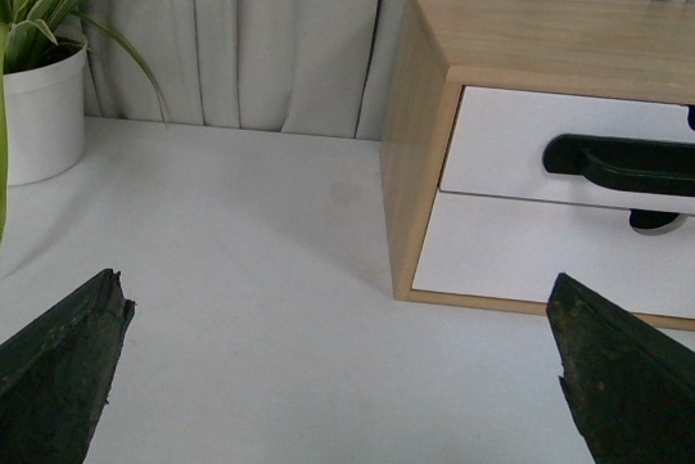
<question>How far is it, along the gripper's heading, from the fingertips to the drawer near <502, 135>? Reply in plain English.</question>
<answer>Around 236 millimeters forward.</answer>
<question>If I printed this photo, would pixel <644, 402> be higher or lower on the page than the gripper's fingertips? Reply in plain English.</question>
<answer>In the photo, pixel <644, 402> appears lower than the gripper's fingertips.</answer>
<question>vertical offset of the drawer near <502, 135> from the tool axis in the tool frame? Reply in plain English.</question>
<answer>The up/down move of the end effector in its own frame that lines it up with the drawer near <502, 135> is 70 millimeters down.</answer>
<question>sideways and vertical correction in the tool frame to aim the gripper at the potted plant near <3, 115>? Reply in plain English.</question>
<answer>It's 233 millimeters left and 82 millimeters down in the gripper's frame.</answer>
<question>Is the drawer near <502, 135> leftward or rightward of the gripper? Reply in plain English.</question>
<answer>right</answer>
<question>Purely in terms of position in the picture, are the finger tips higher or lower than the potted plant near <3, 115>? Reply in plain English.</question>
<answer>The finger tips are lower in the picture.</answer>
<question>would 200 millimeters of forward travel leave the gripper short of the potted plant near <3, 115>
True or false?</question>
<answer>true</answer>
